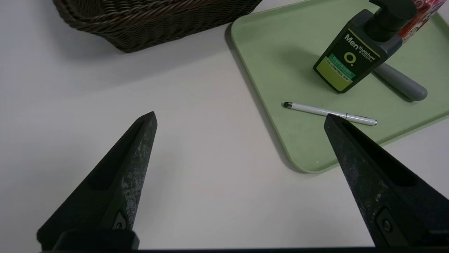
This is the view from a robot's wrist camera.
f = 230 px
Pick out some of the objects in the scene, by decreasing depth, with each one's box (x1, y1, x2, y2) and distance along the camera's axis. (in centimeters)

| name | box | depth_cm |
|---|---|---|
| green tray | [231, 0, 449, 173] | 36.5 |
| gray handle | [374, 63, 428, 101] | 33.7 |
| white stylus pen | [283, 102, 377, 126] | 32.7 |
| black pump bottle | [313, 0, 417, 93] | 25.6 |
| brown wicker basket | [53, 0, 262, 52] | 25.1 |

